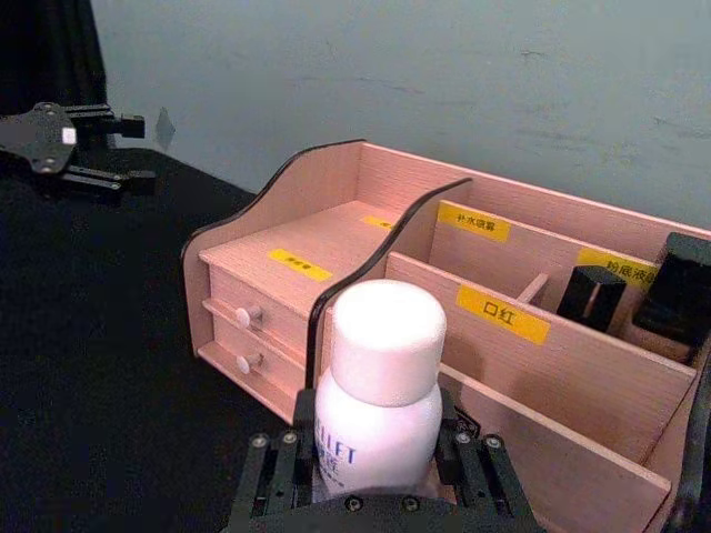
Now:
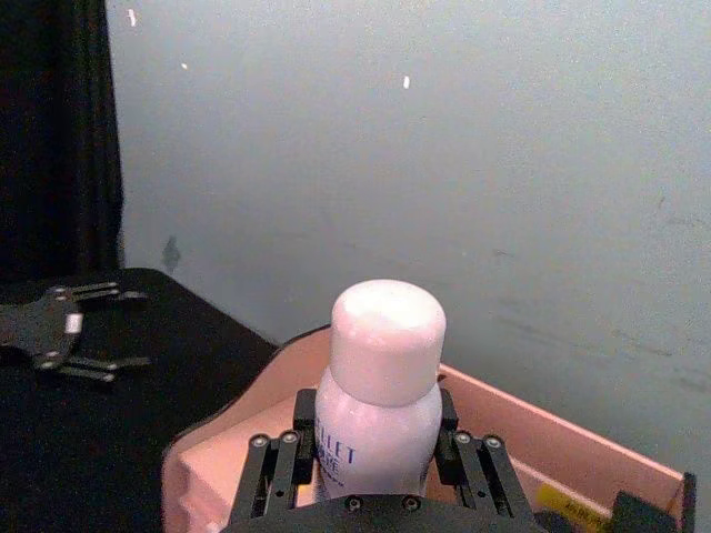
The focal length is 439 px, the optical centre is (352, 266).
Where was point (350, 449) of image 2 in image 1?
moved
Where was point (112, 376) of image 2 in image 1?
[119, 186]
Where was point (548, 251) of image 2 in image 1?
[584, 40]
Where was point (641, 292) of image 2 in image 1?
[691, 67]
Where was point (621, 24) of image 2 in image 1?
out of view
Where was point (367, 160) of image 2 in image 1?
out of view
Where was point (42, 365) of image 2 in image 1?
[41, 170]
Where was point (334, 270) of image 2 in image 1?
[342, 111]
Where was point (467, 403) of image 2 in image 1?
[494, 205]
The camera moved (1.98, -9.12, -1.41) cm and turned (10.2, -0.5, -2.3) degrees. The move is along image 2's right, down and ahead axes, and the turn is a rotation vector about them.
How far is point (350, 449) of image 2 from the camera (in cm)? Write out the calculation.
Same point in image 1: it moved, so can't triangulate
Depth ~ 12.7 cm
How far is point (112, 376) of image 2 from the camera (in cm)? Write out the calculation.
Same point in image 1: (119, 186)
Lens distortion: small
With the camera's turn undone = (119, 186) rotated by (-10.2, 0.5, 2.3) degrees = (130, 256)
Disparity in y = 256 - 376 = -120 px
Pixels from centre = 256 - 266 = -10 px
Depth = (focal length * move down - pixels from centre * move ahead) / disparity = (439 * (-9.12) - (-10) * (-1.41)) / (-120) = (-4003.68 - 14.1) / (-120) = -4017.78 / (-120) = 33.5 cm
